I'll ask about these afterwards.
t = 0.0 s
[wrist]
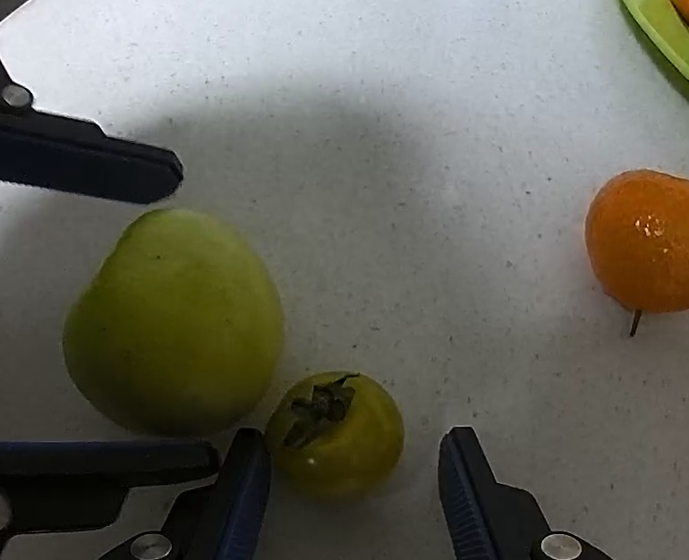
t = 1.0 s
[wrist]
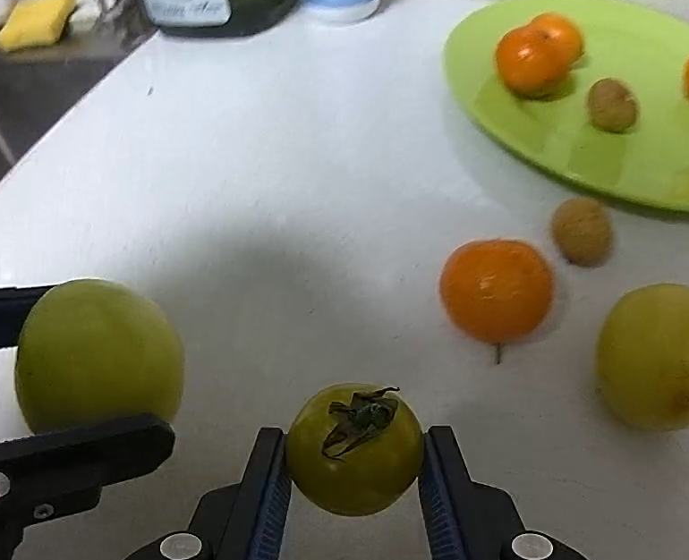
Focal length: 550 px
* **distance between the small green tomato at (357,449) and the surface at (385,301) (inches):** 4.8
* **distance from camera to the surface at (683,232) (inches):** 8.9
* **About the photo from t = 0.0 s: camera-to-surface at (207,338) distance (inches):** 4.0
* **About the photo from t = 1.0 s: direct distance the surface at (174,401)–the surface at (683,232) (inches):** 9.1
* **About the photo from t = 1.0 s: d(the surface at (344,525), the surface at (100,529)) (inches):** 3.6
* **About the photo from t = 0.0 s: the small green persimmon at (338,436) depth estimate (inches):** 4.3
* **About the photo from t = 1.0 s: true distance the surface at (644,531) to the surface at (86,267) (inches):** 10.5
